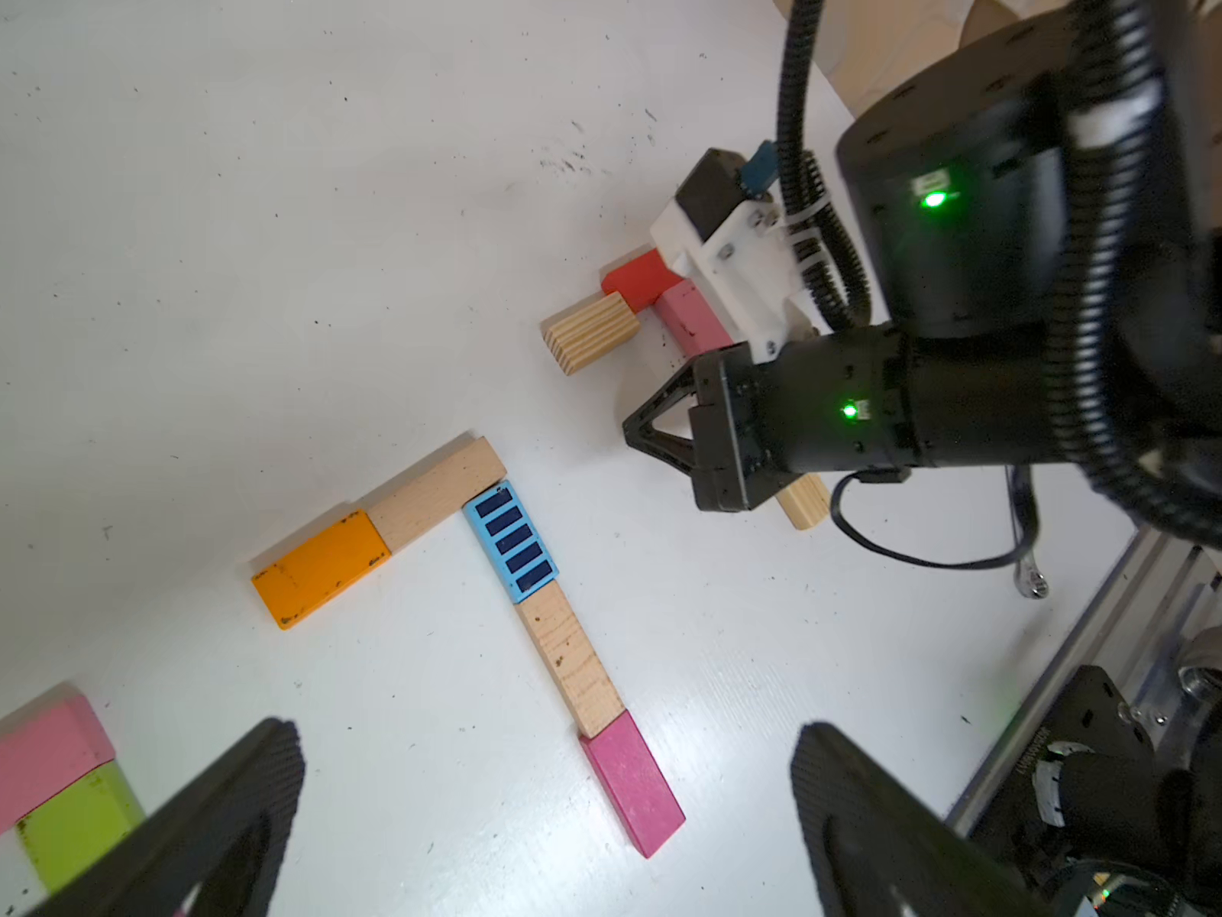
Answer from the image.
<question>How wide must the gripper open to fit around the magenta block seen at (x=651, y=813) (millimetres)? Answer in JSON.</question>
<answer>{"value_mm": 28}</answer>
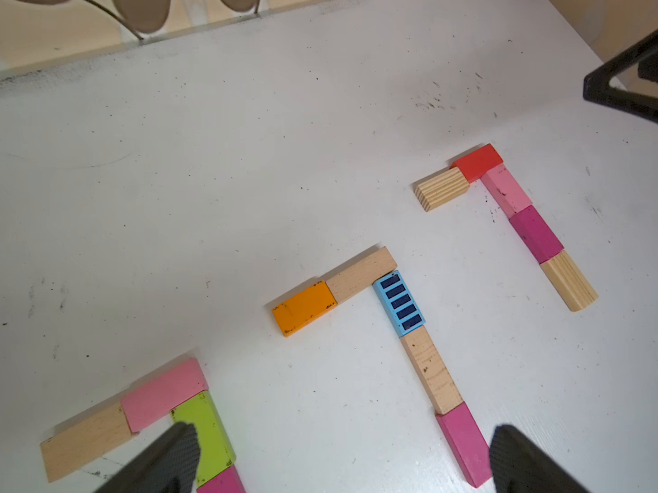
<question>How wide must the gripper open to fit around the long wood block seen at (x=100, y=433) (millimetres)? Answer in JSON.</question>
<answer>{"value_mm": 30}</answer>
